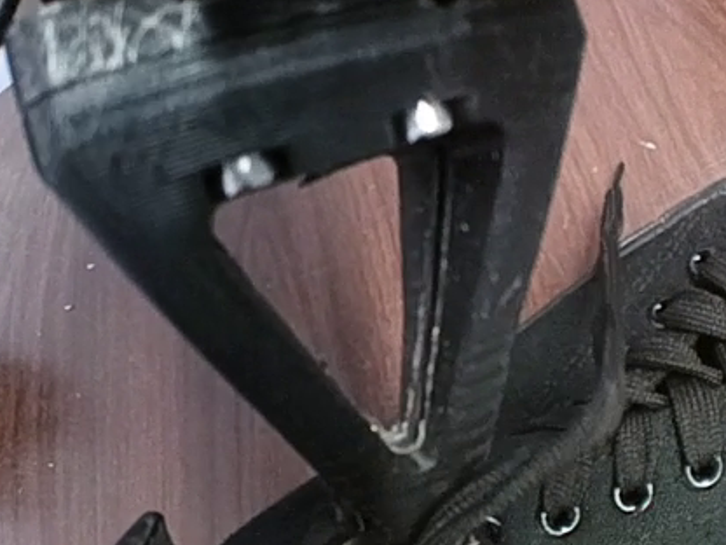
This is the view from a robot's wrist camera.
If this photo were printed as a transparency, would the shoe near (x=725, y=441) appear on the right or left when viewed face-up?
right
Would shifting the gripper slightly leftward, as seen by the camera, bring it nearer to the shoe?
no
